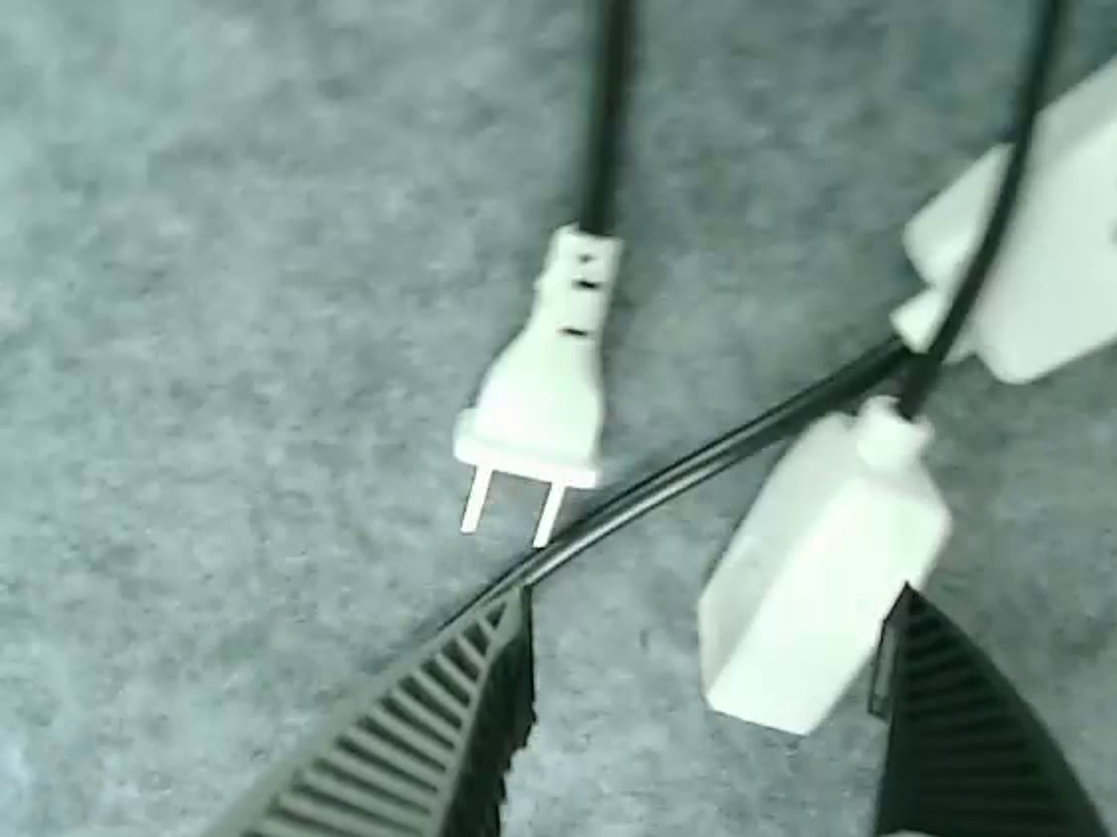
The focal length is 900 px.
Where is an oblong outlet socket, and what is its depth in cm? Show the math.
Location: (824, 572)
Opposite edges: (731, 714), (913, 423)
Span in pixels = sqrt((913 - 731)^2 + (714 - 423)^2) = 343 px
True span ≈ 5.8 cm
Depth = focal length * true span / span in pixels = 900 * 5.8 / 343 = 15.2 cm
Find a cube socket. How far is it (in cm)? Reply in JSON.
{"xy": [1102, 185], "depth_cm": 12.2}
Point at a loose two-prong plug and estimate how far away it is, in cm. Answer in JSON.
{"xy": [532, 403], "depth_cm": 14.4}
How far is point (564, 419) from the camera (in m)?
0.14
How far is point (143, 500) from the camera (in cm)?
15.6
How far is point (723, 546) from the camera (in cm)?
17.0
